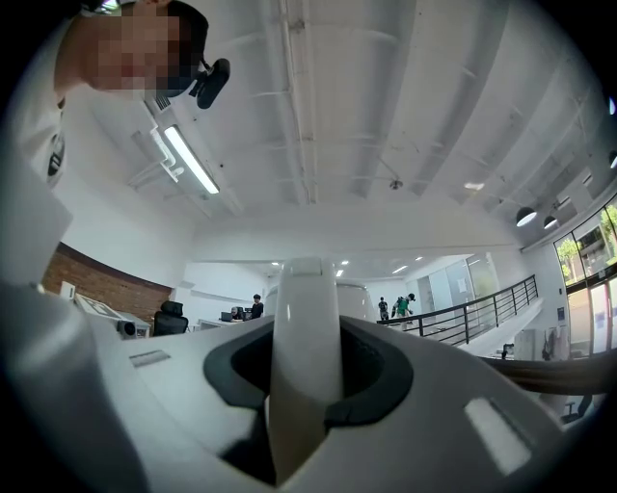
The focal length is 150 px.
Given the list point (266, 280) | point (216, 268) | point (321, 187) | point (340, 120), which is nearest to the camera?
point (340, 120)

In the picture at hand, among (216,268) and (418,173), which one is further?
(216,268)

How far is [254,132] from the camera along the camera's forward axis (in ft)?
5.76

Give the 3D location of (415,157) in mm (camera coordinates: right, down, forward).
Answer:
(1972, -1624, 2150)

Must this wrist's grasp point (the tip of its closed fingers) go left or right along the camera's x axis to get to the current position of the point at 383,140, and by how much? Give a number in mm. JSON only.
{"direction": "right", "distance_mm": 1153}

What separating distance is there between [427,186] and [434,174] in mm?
361

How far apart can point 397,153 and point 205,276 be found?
17.419ft

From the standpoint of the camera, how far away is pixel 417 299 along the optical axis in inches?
225.01

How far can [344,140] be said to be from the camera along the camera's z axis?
78.60 inches

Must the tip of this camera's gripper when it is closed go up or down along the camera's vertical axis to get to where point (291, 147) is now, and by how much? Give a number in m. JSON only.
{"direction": "up", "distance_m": 1.519}

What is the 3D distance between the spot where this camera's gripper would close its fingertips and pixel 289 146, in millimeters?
2426

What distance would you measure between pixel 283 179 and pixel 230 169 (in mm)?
1013

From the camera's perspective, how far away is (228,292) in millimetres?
4349

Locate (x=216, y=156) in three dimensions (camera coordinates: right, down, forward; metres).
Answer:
(-1.625, -1.477, 1.983)

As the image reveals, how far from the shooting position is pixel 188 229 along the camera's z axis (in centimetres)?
290.9

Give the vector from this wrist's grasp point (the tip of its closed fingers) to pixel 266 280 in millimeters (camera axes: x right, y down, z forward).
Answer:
(-2198, 1790, 6641)

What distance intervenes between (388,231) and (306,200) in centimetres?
191.3

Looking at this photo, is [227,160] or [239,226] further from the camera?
[239,226]

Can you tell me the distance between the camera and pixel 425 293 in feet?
18.18

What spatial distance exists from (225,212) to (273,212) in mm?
1305

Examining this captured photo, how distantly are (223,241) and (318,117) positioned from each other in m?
3.07

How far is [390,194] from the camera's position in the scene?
310.0 cm

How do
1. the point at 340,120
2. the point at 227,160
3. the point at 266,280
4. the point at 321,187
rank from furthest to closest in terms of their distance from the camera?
the point at 266,280, the point at 321,187, the point at 227,160, the point at 340,120

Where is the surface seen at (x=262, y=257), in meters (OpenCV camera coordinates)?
(-1.002, 0.299, 2.855)

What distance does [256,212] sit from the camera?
3249 millimetres

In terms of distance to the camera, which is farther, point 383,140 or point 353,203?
point 353,203

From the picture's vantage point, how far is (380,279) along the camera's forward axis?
638.0 cm
